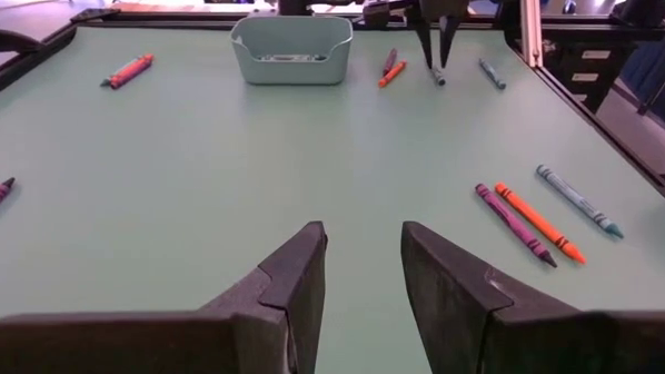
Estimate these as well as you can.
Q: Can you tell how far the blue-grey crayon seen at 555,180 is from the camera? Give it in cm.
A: 33.1
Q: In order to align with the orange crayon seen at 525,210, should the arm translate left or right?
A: right
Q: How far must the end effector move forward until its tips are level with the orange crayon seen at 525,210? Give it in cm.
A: 17.8
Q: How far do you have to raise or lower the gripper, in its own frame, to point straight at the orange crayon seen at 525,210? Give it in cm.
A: down by 7.4
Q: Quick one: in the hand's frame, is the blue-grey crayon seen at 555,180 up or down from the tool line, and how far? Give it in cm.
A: down by 6.1
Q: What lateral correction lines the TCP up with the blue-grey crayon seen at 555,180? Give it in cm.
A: right by 19.7
